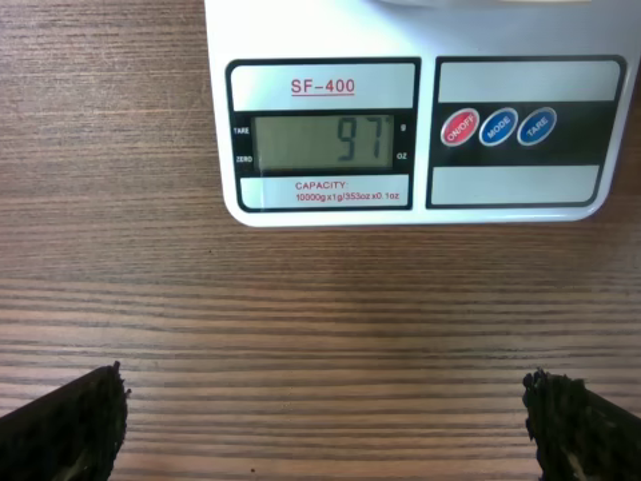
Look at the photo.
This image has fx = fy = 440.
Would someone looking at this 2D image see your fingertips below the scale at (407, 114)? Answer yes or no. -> yes
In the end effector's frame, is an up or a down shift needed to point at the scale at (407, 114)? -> up
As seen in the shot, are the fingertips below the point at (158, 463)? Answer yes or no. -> no
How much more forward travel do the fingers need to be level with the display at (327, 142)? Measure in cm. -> about 8.9 cm
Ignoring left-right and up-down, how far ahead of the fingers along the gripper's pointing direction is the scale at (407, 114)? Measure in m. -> about 0.091 m
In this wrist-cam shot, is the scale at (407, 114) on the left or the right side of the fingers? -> right
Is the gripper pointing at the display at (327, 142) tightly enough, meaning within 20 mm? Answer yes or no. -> no
